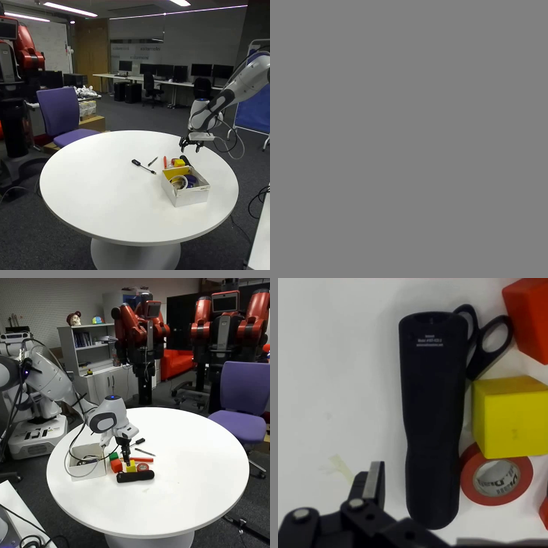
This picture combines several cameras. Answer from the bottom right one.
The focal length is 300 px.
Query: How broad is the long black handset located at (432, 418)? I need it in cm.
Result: 5
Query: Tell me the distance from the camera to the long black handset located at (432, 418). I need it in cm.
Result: 24
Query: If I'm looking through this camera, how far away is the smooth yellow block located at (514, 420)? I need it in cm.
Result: 21
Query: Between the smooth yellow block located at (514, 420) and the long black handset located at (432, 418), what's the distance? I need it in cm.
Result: 6
